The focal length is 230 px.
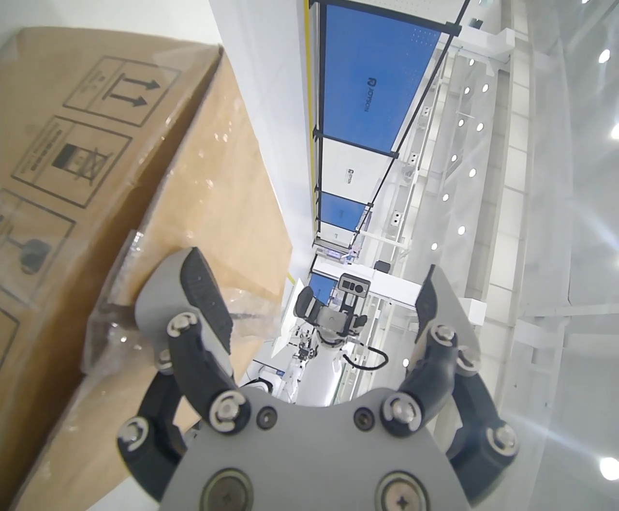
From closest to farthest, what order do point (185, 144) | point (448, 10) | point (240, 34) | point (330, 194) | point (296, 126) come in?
point (185, 144) < point (240, 34) < point (448, 10) < point (296, 126) < point (330, 194)

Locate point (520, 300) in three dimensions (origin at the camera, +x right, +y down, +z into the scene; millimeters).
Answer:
(4998, 1101, 5418)

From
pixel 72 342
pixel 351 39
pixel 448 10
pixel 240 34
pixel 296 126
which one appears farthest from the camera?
pixel 296 126

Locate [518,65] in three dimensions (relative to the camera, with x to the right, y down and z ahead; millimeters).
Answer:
(5232, -4934, 5329)

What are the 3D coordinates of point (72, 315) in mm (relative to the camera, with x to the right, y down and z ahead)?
(-84, 21, 74)

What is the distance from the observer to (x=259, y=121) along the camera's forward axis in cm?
171.5

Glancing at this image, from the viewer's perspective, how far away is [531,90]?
5309 mm

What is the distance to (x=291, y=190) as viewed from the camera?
3107 mm

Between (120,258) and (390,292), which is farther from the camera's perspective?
(390,292)

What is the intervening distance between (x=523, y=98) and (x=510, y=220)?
3.174 metres

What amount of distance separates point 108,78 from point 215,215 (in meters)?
0.076

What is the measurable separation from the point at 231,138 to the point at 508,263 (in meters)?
7.179

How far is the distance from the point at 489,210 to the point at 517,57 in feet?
13.305

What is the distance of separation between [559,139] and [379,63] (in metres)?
5.633

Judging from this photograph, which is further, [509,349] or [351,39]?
[509,349]

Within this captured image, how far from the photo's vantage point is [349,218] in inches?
197.93

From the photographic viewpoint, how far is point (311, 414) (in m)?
0.061

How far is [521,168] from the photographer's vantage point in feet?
17.875

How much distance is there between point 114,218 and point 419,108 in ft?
9.559

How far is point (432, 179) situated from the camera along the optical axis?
7.149m

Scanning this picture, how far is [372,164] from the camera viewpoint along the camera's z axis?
10.758ft

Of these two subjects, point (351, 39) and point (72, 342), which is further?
point (351, 39)

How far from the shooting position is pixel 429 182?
715.3 centimetres
